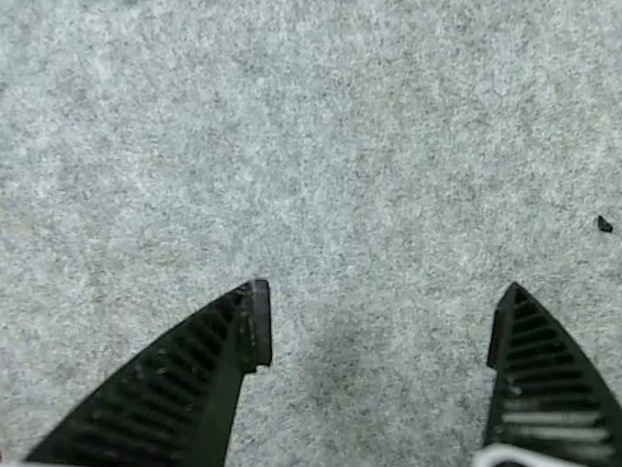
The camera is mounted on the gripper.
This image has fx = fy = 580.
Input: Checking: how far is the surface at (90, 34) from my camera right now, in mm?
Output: Estimated at 174 millimeters.
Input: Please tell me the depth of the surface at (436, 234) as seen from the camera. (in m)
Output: That's 0.186 meters.
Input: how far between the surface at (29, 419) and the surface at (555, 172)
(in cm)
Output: Close to 18.6 centimeters.
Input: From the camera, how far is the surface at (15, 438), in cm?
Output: The surface at (15, 438) sits about 18.9 centimeters away.
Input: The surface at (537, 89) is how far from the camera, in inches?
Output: About 7.1 inches from the camera.
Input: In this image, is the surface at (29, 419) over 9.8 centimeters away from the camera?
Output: Yes
